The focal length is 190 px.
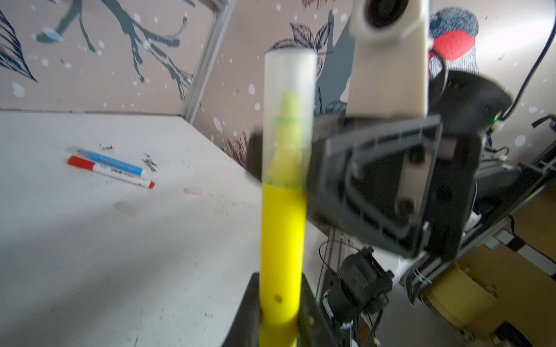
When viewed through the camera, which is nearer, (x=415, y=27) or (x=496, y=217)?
(x=415, y=27)

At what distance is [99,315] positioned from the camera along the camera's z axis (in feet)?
0.774

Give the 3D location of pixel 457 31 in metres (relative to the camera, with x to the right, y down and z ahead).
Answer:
(0.439, -0.315, 0.475)

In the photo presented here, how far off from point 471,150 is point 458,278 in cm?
69.8

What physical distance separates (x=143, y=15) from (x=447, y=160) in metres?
0.735

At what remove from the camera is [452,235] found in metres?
0.097

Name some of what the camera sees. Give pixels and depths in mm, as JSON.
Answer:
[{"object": "table", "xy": [90, 255], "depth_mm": 277}, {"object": "blue pen", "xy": [109, 160], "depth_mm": 408}]

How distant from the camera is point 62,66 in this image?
458mm

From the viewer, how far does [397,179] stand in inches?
3.65

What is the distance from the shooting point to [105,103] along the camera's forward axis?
1.870 ft

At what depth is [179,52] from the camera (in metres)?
0.672

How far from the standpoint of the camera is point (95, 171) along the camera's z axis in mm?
382

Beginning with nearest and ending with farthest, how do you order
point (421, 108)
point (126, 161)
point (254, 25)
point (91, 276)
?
1. point (421, 108)
2. point (91, 276)
3. point (126, 161)
4. point (254, 25)

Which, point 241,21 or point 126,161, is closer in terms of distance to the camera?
point 126,161

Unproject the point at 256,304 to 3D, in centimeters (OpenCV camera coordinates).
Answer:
(-0.7, 4.3, 6.7)

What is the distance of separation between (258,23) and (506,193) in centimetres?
73.9

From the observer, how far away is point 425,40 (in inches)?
3.99

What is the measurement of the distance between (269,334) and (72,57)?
697 millimetres
